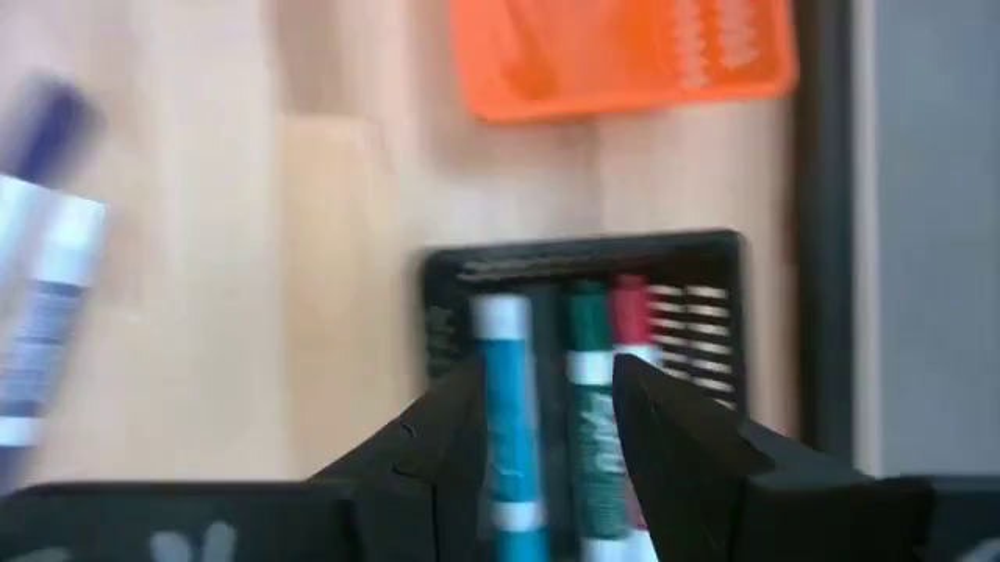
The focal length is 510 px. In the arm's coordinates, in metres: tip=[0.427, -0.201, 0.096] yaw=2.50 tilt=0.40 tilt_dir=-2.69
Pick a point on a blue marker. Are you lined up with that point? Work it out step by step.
Blue marker: at (502, 311)
Where the gripper would land: (486, 330)
Error right in the picture ≈ 0.006 m
Error up in the picture ≈ 0.007 m
Picture right, in the arm's axes = (cos(yaw), sin(yaw)) = (cos(2.50), sin(2.50)) = (-0.801, 0.598)
Picture up, in the arm's axes = (-sin(yaw), cos(yaw)) = (-0.598, -0.801)
Move = error right × picture right + error up × picture up = 0.006 × (-0.801, 0.598) + 0.007 × (-0.598, -0.801) = (-0.009, -0.002) m
Target = tip + move = (0.427, -0.201) + (-0.009, -0.002) = (0.418, -0.203) m
Length of the move = √((-0.009)² + (-0.002)²) = 0.009 m
Lined up (within 0.02 m)? 0.009 < 0.02, so yes
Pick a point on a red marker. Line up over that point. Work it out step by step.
Red marker: at (630, 295)
Where the gripper would land: (486, 330)
Error right in the picture ≈ 0.059 m
Error up in the picture ≈ 0.013 m
Picture right, in the arm's axes = (cos(yaw), sin(yaw)) = (cos(2.50), sin(2.50)) = (-0.801, 0.598)
Picture up, in the arm's axes = (-sin(yaw), cos(yaw)) = (-0.598, -0.801)
Move = error right × picture right + error up × picture up = 0.059 × (-0.801, 0.598) + 0.013 × (-0.598, -0.801) = (-0.055, 0.025) m
Target = tip + move = (0.427, -0.201) + (-0.055, 0.025) = (0.372, -0.176) m
Length of the move = √((-0.055)² + 0.025²) = 0.060 m
Lined up to begin with (within 0.02 m)? 0.060 ≥ 0.02, so no
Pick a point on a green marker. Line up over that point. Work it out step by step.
Green marker: at (599, 462)
Where the gripper would land: (486, 330)
Error right in the picture ≈ 0.047 m
Error up in the picture ≈ -0.055 m
Picture right, in the arm's axes = (cos(yaw), sin(yaw)) = (cos(2.50), sin(2.50)) = (-0.801, 0.598)
Picture up, in the arm's axes = (-sin(yaw), cos(yaw)) = (-0.598, -0.801)
Move = error right × picture right + error up × picture up = 0.047 × (-0.801, 0.598) + (-0.055) × (-0.598, -0.801) = (-0.005, 0.072) m
Target = tip + move = (0.427, -0.201) + (-0.005, 0.072) = (0.422, -0.129) m
Length of the move = √((-0.005)² + 0.072²) = 0.072 m
Lined up to begin with (within 0.02 m)? 0.072 ≥ 0.02, so no
